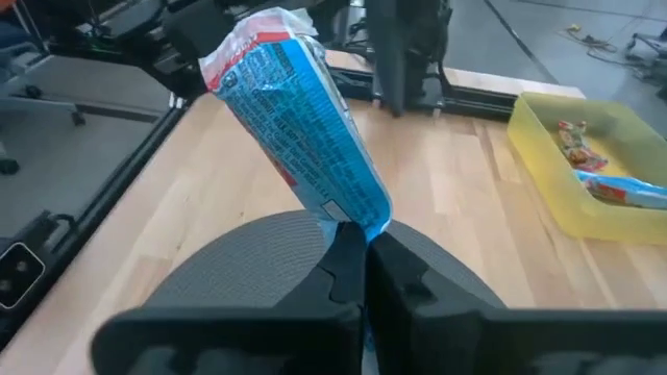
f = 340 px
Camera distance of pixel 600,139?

Approximately 574 mm

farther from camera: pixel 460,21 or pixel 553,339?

Pixel 460,21

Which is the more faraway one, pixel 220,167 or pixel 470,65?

Pixel 470,65

